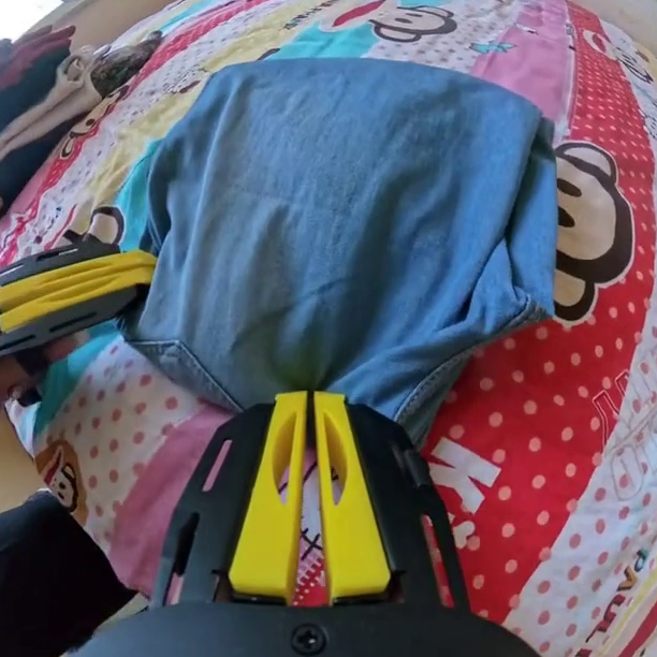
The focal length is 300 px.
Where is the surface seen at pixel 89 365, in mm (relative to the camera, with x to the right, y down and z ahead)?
(-199, 19, 202)

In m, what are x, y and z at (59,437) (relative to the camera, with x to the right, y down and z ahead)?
(-0.234, 0.078, 0.182)

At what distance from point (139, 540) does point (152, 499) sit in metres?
0.032

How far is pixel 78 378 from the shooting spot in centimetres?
20.0

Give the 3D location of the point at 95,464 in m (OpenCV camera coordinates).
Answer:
(-0.177, 0.091, 0.166)

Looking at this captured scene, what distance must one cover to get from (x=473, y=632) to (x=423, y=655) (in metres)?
0.012

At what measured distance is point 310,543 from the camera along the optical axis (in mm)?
126

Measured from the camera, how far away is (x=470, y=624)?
34 mm

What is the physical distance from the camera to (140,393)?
18.2cm

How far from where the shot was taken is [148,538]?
135 mm

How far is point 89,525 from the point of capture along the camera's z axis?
0.486 ft

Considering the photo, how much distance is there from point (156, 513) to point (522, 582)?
220mm

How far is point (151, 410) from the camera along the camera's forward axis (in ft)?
0.572

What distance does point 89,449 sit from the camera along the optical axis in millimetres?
172

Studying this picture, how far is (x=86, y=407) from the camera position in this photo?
0.187m
